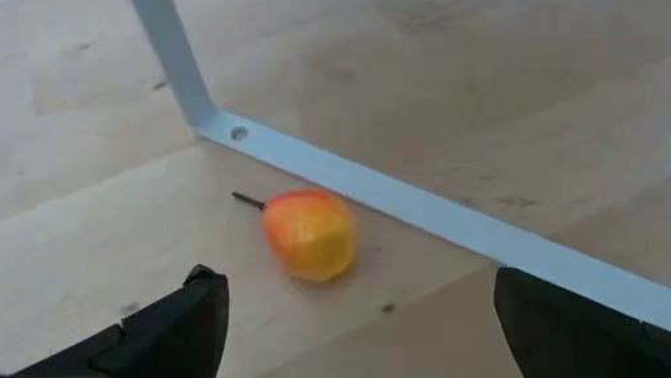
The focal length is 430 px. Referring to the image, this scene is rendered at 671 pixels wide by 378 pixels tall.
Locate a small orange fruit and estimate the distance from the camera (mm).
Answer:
(308,235), 128 mm

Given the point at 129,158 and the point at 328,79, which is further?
the point at 328,79

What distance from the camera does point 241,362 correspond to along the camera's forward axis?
0.430 ft

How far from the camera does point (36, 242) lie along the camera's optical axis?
15.4 centimetres

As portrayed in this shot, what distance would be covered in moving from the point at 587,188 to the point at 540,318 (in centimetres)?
9.5

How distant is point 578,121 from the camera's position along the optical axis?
17.8 centimetres

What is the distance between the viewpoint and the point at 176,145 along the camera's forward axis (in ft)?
0.577

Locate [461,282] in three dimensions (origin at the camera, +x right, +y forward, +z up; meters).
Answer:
(0.043, 0.143, -0.032)

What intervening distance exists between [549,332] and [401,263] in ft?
0.217

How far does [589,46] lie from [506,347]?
0.487 feet

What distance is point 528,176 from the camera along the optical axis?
16.5 cm

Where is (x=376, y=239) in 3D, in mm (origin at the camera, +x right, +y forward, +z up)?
(15, 152, -18)

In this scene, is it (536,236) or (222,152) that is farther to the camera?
(222,152)

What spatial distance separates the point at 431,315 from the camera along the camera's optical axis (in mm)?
138

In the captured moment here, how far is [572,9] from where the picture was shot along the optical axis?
0.215 m

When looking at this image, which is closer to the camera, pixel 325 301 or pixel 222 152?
pixel 325 301

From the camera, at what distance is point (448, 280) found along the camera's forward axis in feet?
0.473

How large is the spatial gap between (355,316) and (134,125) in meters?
0.125
